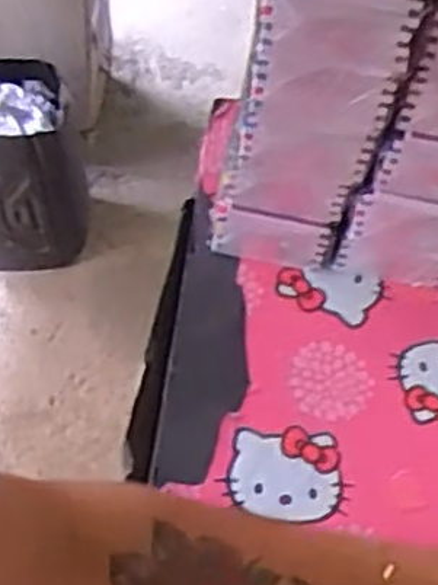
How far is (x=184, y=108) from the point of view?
7.490ft

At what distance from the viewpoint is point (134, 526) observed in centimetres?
43.3

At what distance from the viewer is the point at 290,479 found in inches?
25.94

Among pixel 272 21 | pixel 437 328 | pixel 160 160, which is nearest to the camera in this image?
pixel 272 21

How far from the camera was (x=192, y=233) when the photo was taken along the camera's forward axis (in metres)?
0.778

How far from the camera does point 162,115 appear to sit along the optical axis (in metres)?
2.160

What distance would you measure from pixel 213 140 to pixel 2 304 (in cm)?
107.9

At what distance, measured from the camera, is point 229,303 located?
743 millimetres

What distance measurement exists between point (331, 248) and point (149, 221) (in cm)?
127.3

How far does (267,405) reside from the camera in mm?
694

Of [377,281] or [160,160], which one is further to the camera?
[160,160]

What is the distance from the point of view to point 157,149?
2.075 metres

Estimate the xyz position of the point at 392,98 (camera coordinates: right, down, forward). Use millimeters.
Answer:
(110, -123, 602)

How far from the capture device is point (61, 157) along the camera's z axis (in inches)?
63.73

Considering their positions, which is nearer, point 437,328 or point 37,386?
point 437,328

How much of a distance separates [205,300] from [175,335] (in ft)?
0.140

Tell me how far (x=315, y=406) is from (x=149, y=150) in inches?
57.01

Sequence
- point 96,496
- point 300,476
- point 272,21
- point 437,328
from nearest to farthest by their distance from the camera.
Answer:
point 96,496, point 272,21, point 300,476, point 437,328

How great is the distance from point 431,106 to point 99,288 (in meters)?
1.319

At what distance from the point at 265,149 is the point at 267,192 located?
0.162 ft

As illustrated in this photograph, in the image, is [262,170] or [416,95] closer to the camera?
[416,95]

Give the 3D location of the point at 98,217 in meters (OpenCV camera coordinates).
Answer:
(-0.258, -0.159, 1.983)

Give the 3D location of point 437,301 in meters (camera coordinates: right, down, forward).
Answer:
(0.176, 0.008, 0.761)
